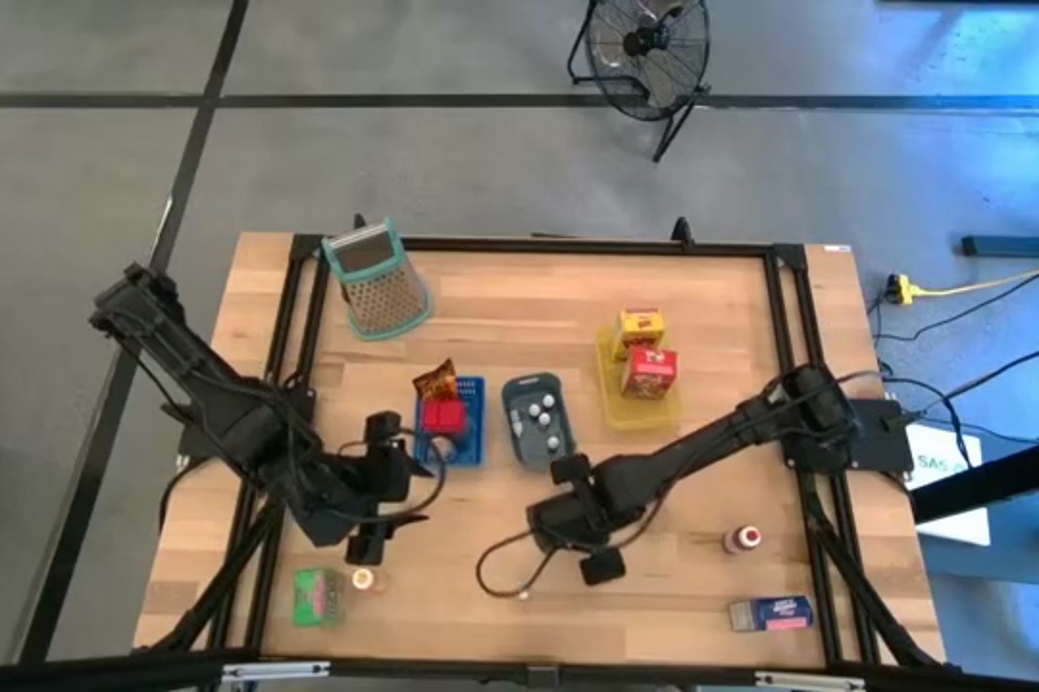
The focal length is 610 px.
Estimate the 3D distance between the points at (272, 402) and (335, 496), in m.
0.123
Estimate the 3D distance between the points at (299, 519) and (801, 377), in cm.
55.9
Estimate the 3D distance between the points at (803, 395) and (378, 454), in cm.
48.7
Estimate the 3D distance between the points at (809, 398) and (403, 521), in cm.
49.8
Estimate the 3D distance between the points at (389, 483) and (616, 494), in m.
0.265
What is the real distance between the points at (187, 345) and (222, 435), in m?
0.110
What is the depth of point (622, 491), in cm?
73.0
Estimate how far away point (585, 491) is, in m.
0.772
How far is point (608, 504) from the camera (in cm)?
73.9
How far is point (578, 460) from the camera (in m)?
0.926
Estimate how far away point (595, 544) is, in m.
0.878
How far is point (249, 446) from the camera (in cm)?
61.3
